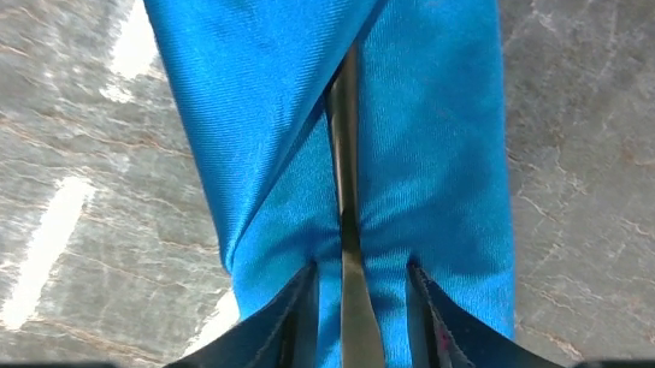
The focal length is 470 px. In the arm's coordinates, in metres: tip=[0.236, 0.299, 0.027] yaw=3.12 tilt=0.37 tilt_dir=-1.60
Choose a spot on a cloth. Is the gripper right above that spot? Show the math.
Cloth: at (259, 5)
Where the gripper would land: (362, 270)
Offset right in the picture ≈ -0.024 m
Offset up in the picture ≈ 0.080 m
Picture right, in the arm's axes = (cos(yaw), sin(yaw)) = (cos(3.12), sin(3.12)) = (-1.000, 0.022)
Picture up, in the arm's axes = (-sin(yaw), cos(yaw)) = (-0.022, -1.000)
Move = offset right · picture right + offset up · picture up = -0.024 · (-1.000, 0.022) + 0.080 · (-0.022, -1.000) = (0.022, -0.081) m
Goal = tip + move = (0.236, 0.299) + (0.022, -0.081) = (0.258, 0.218) m
Distance to move = √(0.022² + (-0.081)²) = 0.084 m
Lined up (within 0.02 m)? 0.084 ≥ 0.02, so no
